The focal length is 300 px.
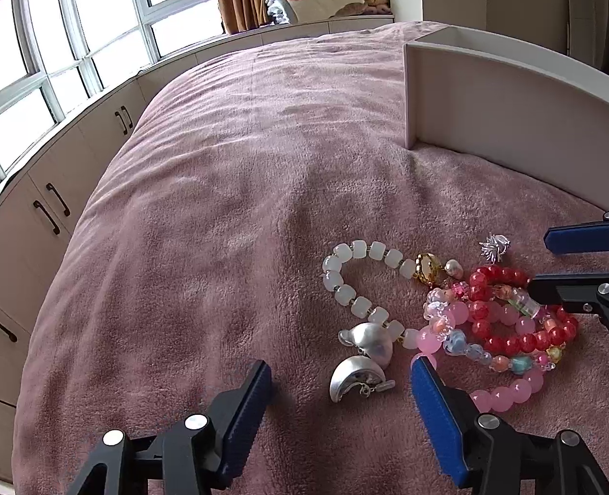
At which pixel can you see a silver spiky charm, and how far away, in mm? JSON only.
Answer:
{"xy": [494, 246], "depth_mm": 151}

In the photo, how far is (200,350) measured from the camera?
0.449ft

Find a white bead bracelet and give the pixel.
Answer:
(359,303)

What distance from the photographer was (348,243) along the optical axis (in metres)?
0.173

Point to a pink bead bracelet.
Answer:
[503,399]

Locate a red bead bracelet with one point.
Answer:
(508, 340)

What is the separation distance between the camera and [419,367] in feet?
0.325

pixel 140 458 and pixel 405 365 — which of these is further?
pixel 405 365

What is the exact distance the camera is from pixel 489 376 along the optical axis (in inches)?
4.22

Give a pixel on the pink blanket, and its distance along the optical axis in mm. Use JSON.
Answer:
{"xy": [219, 257], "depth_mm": 176}

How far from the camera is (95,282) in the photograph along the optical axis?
0.606 ft

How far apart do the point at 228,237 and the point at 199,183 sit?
0.077 meters

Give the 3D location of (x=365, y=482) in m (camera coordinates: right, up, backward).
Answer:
(0.022, -0.091, -0.088)

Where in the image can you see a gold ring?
(427, 268)

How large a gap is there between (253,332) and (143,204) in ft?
0.567

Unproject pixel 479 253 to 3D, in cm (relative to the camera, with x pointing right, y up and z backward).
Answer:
(10.3, -0.1, -15.3)

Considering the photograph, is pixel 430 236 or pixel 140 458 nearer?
pixel 140 458

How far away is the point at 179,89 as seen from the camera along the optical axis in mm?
522

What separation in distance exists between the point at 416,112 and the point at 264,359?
22.0 centimetres

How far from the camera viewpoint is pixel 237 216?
20.1 centimetres

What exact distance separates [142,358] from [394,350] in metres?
0.134

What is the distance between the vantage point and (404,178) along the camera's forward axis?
0.654 ft

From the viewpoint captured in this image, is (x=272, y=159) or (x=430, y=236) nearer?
(x=430, y=236)
